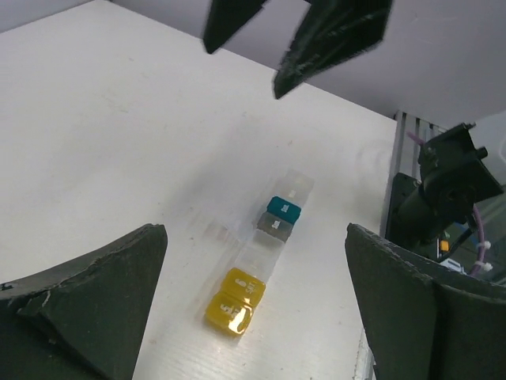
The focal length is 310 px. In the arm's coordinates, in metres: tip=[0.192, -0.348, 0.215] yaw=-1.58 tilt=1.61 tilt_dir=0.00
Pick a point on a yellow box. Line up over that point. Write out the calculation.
Yellow box: at (229, 314)
Spot straight below the gripper: (212, 346)
Gap right in the image ≈ 0.012 m
Gap up in the image ≈ 0.023 m
Image right, in the arm's axes = (cos(yaw), sin(yaw)) = (cos(-1.58), sin(-1.58)) = (-0.009, -1.000)
Image up, in the arm's axes = (-sin(yaw), cos(yaw)) = (1.000, -0.009)
Move = gap right · image right + gap up · image up = 0.012 · (-0.009, -1.000) + 0.023 · (1.000, -0.009) = (0.023, -0.012) m
Goal = tip + move = (0.192, -0.348) + (0.023, -0.012) = (0.215, -0.360) m
Distance to move = √(0.023² + (-0.012)²) = 0.026 m
Already lined up (within 0.02 m)? 0.026 ≥ 0.02, so no
